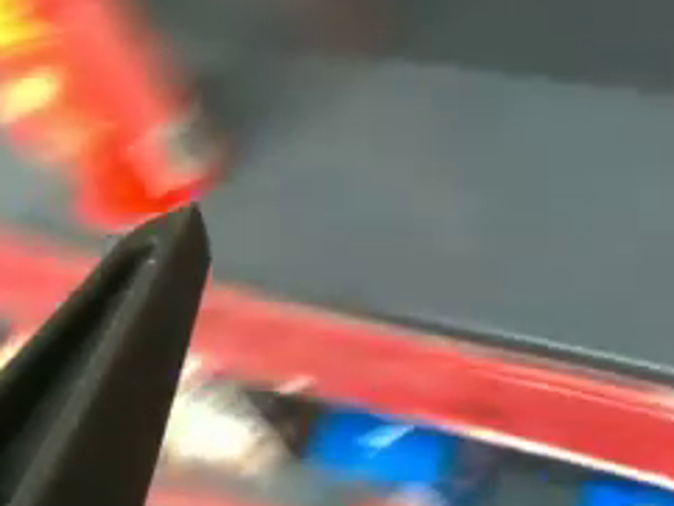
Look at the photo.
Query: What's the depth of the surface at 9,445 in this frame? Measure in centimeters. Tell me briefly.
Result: The distance from the camera to the surface at 9,445 is 9.1 cm.
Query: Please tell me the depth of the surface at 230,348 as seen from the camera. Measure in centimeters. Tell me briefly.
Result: Measured from the camera, the surface at 230,348 is 44.9 cm away.
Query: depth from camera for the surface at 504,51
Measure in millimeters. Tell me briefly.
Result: From the lens, the surface at 504,51 is about 449 mm away.
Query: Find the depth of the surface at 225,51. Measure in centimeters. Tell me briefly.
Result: From where the picture was taken, the surface at 225,51 is about 50.3 cm away.
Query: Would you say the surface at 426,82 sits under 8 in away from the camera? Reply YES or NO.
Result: NO
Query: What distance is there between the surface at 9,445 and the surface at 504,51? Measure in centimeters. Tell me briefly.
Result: Between the surface at 9,445 and the surface at 504,51, the distance is 39.4 cm.
